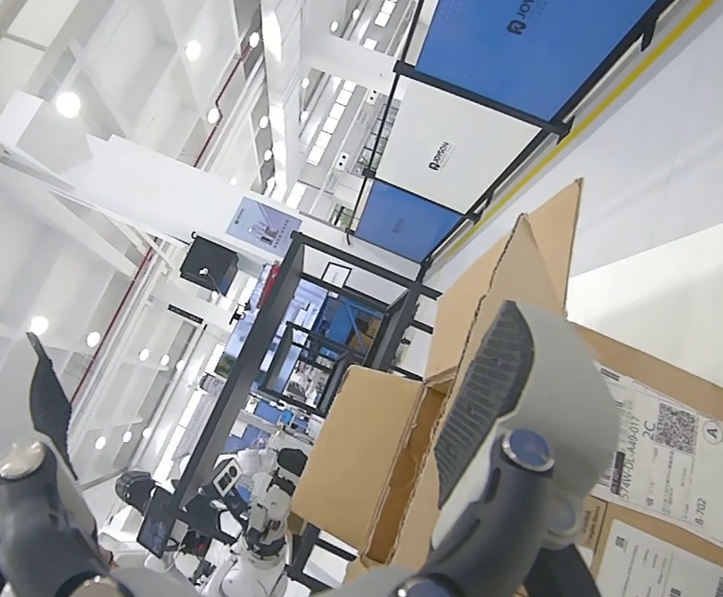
**Which is nearer to the camera, would you say: the surface at (650,570) or the surface at (482,35)?**
the surface at (650,570)

**Is the surface at (641,386) located more distant from the camera compared to the surface at (642,79)? True or false?**
false

**Range to the surface at (608,183) in m?**
approximately 2.26 metres

**Is it the case that the surface at (563,96) lies farther from the camera than the surface at (651,239)? True or false?**
true

**Distance, the surface at (563,96) to the surface at (608,183) in m?**
approximately 0.98 metres

**The surface at (650,570) from the surface at (482,35), distance in m?**
approximately 2.98 metres

